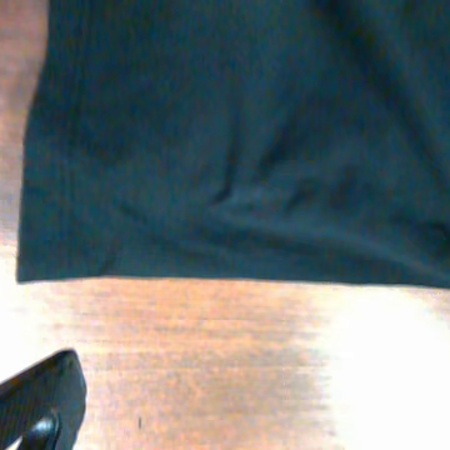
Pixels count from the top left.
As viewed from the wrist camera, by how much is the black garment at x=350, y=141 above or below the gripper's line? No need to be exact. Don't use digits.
up: twenty-eight millimetres

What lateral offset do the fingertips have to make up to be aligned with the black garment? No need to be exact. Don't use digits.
right: twenty-nine millimetres

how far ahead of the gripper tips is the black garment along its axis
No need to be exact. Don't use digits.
one hundred one millimetres

